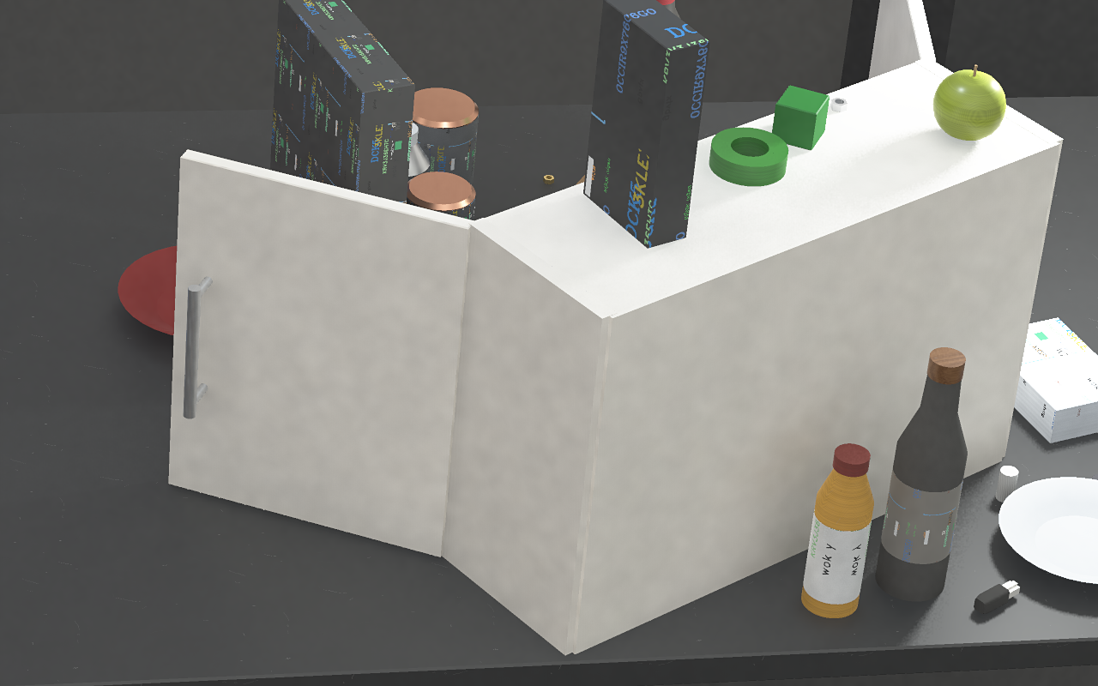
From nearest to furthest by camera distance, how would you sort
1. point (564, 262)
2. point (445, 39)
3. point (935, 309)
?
point (564, 262)
point (935, 309)
point (445, 39)

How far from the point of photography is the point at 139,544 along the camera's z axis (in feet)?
10.618

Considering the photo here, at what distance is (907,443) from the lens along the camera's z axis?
3195 millimetres

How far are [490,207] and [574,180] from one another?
105 millimetres

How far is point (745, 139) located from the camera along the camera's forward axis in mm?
3195

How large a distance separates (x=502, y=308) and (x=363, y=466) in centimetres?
23.4

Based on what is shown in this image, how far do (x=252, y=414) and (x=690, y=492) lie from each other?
0.382 metres

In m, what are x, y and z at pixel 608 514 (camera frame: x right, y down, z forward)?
(0.048, 0.139, 3.098)

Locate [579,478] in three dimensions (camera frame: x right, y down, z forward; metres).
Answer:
(0.024, 0.109, 3.066)

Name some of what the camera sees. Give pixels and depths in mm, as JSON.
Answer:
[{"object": "plug", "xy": [995, 597], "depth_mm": 3253}, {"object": "bottle", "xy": [926, 488], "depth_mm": 3197}]

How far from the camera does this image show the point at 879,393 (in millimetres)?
3270

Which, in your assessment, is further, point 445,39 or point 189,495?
point 445,39

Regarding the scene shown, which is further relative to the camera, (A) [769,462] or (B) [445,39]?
(B) [445,39]

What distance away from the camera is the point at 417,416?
125.37 inches

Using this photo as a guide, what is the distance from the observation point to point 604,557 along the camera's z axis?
3123mm

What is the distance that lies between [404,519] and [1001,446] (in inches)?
22.30

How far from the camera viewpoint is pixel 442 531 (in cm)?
323.8

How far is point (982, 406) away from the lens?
3.386m
